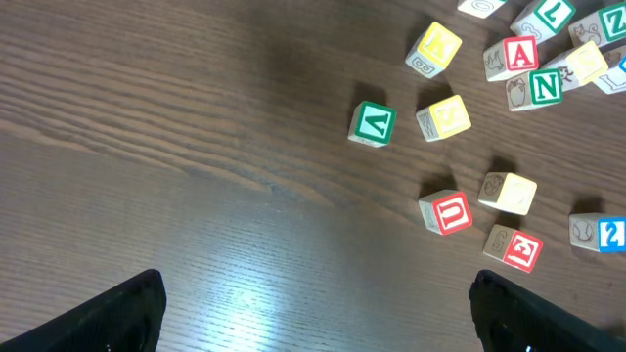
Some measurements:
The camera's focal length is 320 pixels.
3D dist the spot at (x=125, y=230) to the spot at (x=414, y=164) ... 267 mm.
depth to the spot at (x=414, y=164) ... 297 mm.
the spot at (x=137, y=18) to the spot at (x=574, y=165) dist ... 434 mm.
